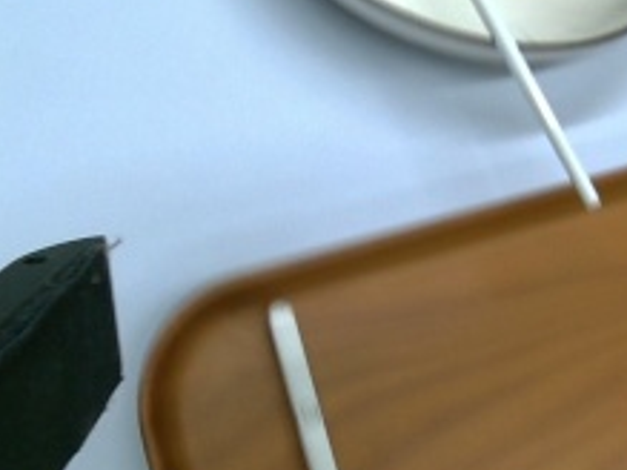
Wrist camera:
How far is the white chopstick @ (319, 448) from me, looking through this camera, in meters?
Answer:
Approximately 0.162 m.
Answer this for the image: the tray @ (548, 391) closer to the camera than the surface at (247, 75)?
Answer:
Yep.
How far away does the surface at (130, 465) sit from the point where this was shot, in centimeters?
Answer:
Close to 15.9 cm.
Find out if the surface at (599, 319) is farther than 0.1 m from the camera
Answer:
Yep.
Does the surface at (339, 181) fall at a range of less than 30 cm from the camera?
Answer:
Yep.
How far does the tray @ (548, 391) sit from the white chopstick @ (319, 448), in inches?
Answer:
Roughly 2.8 in.
